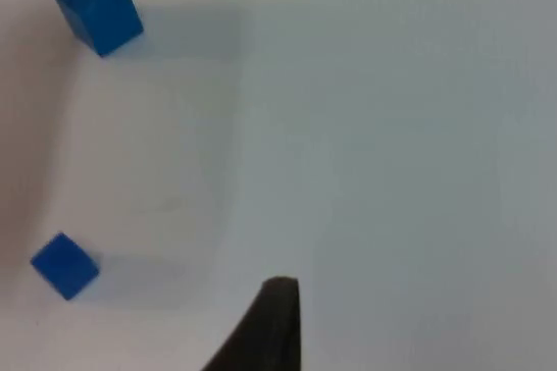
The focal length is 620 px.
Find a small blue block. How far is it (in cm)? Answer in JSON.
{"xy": [62, 262], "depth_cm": 42.3}
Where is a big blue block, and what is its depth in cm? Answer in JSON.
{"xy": [96, 4], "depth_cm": 54.9}
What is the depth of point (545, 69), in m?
0.541
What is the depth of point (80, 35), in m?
0.578
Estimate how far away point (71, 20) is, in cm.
56.3
